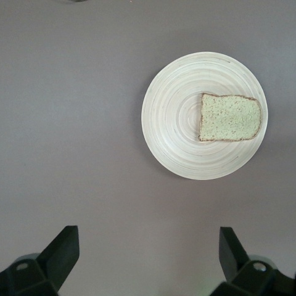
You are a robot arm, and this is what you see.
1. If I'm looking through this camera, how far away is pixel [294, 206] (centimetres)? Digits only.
62.1
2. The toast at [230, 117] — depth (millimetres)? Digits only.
558
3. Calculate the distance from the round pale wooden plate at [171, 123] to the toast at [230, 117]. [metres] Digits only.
0.143
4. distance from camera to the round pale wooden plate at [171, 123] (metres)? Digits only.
0.591
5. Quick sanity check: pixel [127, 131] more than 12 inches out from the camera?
Yes
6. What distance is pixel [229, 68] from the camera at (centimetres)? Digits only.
54.5
